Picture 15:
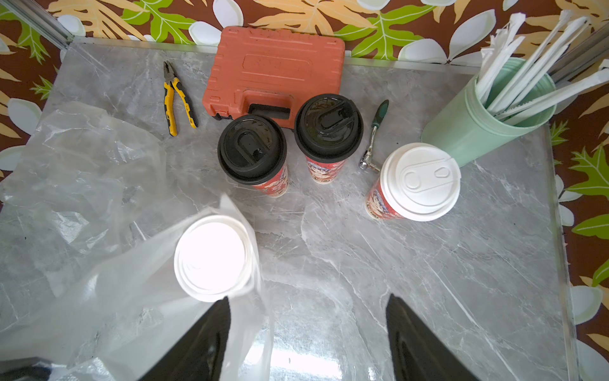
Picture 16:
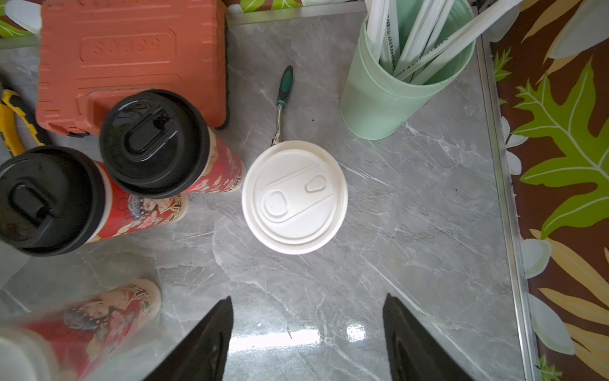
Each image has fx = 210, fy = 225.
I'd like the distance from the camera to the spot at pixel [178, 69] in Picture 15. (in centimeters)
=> ~50.7 cm.
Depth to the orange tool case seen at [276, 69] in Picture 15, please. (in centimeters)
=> ~43.0 cm.
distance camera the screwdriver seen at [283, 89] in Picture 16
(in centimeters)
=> ~33.9 cm.
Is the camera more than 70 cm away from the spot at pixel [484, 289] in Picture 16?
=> No.
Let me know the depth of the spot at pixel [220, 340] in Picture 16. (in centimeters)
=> ~9.3 cm.
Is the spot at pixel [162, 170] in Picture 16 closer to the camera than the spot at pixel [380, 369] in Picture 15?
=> Yes.
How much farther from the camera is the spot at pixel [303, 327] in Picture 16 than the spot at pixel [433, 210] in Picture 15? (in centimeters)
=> 9.3 cm.
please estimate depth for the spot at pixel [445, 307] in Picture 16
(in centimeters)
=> ~33.4 cm.
